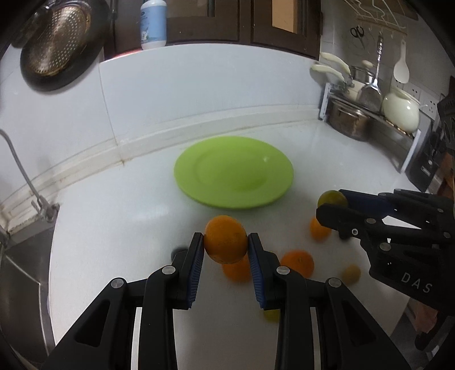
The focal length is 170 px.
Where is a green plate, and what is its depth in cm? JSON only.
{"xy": [234, 172], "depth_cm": 31.9}
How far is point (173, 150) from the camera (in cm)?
39.0
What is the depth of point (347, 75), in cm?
40.9
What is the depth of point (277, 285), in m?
0.073
